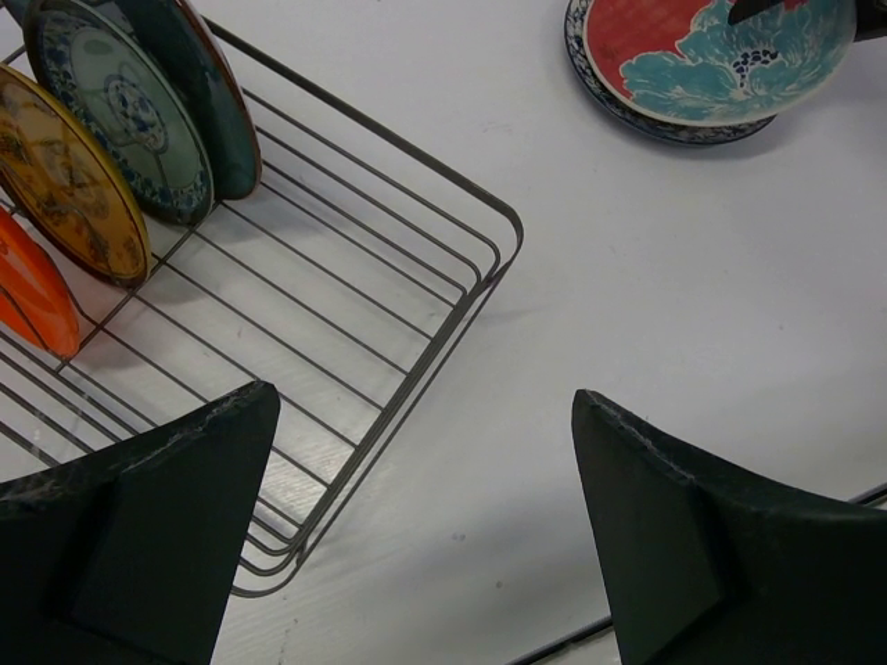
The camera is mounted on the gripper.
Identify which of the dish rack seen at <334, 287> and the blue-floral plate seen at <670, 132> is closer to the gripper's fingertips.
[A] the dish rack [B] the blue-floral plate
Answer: [A]
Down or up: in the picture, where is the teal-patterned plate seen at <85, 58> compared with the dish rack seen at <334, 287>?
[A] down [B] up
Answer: [B]
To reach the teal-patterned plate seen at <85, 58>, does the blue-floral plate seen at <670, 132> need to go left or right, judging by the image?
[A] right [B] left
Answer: [B]
